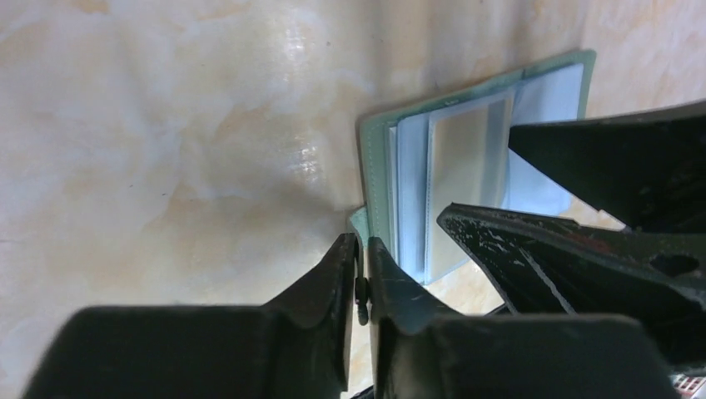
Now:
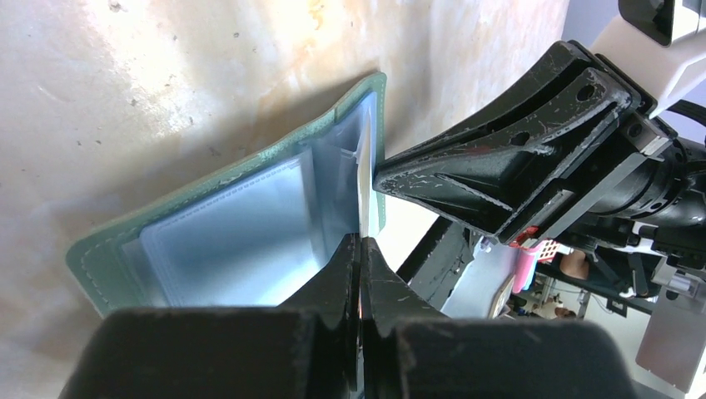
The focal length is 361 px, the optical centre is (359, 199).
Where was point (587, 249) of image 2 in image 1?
out of view
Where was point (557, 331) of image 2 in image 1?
on the gripper
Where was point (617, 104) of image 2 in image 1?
out of view
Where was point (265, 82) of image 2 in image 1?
[485, 47]
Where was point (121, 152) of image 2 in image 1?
[389, 55]
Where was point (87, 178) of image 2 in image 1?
[366, 63]
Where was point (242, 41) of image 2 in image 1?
[483, 8]
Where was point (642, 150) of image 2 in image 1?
out of view
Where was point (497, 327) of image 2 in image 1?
on the gripper
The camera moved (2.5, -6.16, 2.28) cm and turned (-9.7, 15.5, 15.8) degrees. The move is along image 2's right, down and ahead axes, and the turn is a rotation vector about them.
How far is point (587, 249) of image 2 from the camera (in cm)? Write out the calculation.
Same point in image 1: out of view, so can't triangulate
Estimated depth: about 39.7 cm
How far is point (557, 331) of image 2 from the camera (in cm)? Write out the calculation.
Same point in image 1: it moves with the camera, so can't triangulate
Estimated depth: about 3.2 cm
